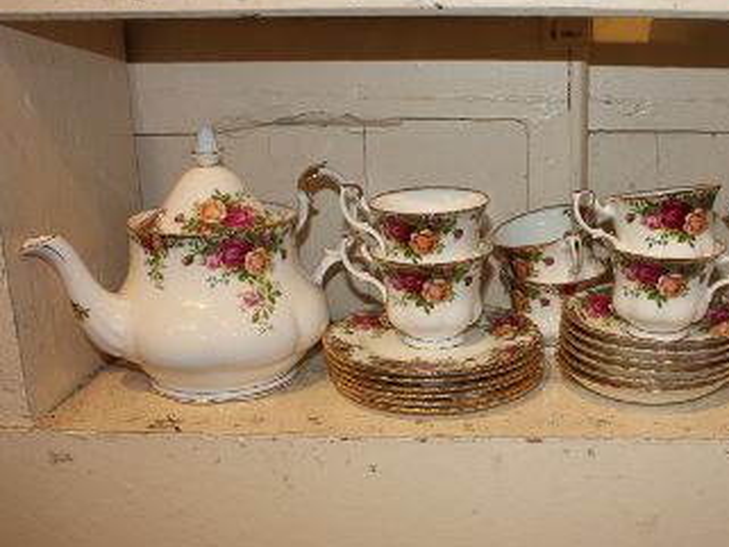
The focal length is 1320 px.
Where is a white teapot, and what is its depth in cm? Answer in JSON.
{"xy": [205, 287], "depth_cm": 98.8}
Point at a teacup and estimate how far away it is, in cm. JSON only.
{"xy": [655, 221], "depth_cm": 101.2}
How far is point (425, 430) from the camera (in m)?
0.966
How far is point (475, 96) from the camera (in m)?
1.111
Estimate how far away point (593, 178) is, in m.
1.158
